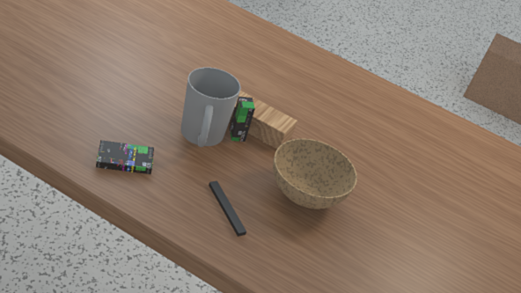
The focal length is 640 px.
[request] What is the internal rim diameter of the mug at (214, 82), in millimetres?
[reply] 68mm
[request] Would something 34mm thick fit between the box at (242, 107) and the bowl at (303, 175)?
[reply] yes
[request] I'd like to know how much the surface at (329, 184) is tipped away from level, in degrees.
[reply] 41°
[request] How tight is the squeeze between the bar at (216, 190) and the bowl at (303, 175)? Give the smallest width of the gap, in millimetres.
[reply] 65mm
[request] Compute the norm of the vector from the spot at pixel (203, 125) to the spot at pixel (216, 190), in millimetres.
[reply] 83mm
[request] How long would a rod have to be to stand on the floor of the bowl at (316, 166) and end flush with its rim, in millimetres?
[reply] 45mm
